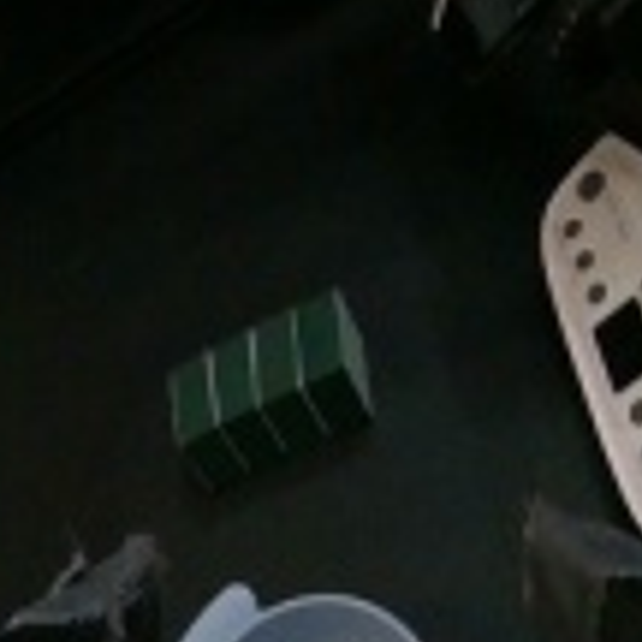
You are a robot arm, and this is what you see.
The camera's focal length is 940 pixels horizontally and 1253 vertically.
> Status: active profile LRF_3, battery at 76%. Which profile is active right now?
LRF_3
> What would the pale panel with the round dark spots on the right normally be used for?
It looks like a control panel, which is normally used for operating a device.
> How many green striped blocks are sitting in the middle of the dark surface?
Just one
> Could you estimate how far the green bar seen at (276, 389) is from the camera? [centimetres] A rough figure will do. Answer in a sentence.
From the look of it, the green bar seen at (276, 389) is 45 centimetres from the camera.
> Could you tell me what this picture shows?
A dim view of a green block with pale stripes on a dark surface, with a pale panel with dark round spots to the right, a rounded pale object at the bottom and dark gripper fingers at the lower corners.
